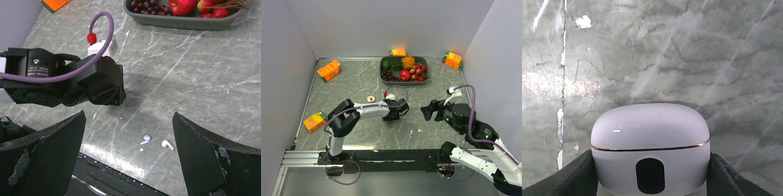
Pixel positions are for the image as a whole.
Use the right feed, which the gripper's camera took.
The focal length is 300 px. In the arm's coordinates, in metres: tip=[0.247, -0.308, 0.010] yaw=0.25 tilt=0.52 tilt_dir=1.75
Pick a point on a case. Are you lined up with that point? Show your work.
Case: at (649, 128)
Spot straight below the gripper: (654, 158)
Offset right in the picture: about -0.002 m
Offset up in the picture: about 0.023 m
Picture right, in the arm's axes = (cos(yaw), sin(yaw)) = (cos(0.25), sin(0.25)) = (0.969, 0.247)
Picture up, in the arm's axes = (-sin(yaw), cos(yaw)) = (-0.247, 0.969)
Move = offset right * picture right + offset up * picture up = -0.002 * (0.969, 0.247) + 0.023 * (-0.247, 0.969) = (-0.008, 0.022) m
Goal = tip + move = (0.247, -0.308) + (-0.008, 0.022) = (0.239, -0.286) m
Distance to move = sqrt((-0.008)^2 + 0.022^2) = 0.023 m
Lined up (within 0.02 m)? 0.023 >= 0.02, so no
